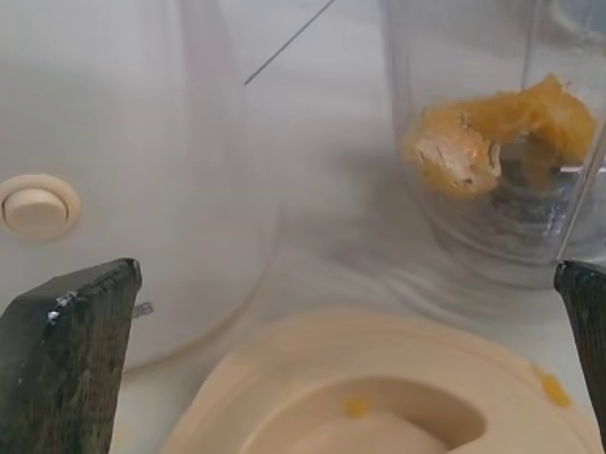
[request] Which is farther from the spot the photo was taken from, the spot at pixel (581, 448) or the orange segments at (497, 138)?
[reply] The orange segments at (497, 138)
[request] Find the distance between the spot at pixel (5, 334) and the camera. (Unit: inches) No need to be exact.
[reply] 3 inches
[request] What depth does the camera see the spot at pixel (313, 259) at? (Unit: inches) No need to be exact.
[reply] 9 inches
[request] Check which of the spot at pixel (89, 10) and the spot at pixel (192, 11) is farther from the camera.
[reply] The spot at pixel (192, 11)
